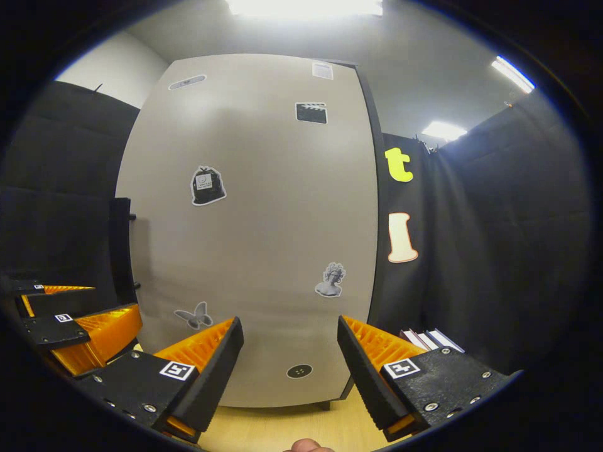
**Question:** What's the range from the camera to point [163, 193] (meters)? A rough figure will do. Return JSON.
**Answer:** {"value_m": 0.18}

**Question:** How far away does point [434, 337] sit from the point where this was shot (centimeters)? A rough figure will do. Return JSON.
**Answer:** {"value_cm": 35}

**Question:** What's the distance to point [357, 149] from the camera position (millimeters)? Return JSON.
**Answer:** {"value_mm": 222}

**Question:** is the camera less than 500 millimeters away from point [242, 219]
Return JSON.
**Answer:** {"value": true}

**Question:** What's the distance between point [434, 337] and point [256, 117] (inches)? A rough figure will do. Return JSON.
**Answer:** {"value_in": 25}

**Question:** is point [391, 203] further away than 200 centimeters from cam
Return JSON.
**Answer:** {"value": false}

